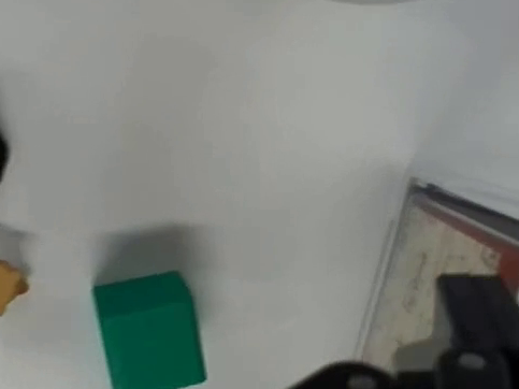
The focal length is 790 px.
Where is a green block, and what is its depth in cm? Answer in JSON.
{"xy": [144, 305], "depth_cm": 24.8}
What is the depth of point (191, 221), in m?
0.27
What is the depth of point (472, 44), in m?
0.29
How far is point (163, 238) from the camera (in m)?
0.27
